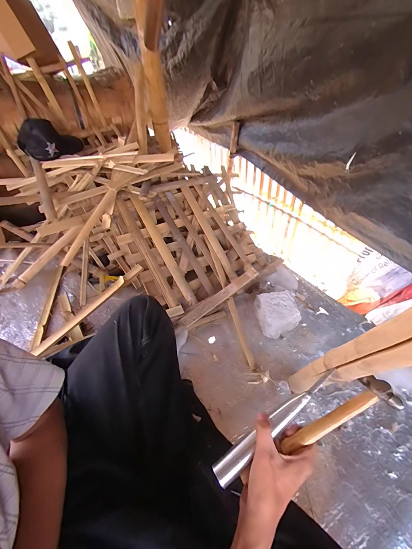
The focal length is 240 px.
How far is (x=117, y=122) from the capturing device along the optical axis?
3.950 ft

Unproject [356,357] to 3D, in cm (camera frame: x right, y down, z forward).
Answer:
(20.2, 11.2, 32.2)

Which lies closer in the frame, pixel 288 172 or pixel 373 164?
pixel 373 164

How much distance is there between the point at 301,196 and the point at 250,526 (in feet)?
4.990

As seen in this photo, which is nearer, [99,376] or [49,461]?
[49,461]

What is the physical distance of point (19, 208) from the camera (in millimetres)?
968

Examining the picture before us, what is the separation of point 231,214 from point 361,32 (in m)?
0.780

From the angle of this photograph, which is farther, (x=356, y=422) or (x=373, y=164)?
(x=373, y=164)

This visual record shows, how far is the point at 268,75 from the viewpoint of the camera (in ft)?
4.255

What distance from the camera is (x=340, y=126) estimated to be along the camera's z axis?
43.75 inches

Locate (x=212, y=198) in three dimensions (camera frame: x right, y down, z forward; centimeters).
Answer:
(2.8, -33.6, 106.4)

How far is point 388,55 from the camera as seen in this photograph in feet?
2.801

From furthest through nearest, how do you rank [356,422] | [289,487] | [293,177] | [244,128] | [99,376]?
1. [244,128]
2. [293,177]
3. [356,422]
4. [99,376]
5. [289,487]

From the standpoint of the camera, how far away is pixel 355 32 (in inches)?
34.49

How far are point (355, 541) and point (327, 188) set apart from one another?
1350 millimetres

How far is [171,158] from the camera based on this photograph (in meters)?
0.902

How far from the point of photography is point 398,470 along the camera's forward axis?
518mm

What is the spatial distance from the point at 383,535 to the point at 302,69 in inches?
63.15

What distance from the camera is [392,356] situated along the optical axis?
0.267 m

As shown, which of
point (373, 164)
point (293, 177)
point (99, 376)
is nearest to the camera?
point (99, 376)

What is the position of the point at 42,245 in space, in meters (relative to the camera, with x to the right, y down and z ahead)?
(-0.560, -0.100, 0.826)

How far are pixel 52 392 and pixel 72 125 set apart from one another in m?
1.207

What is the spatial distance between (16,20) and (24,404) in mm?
1235
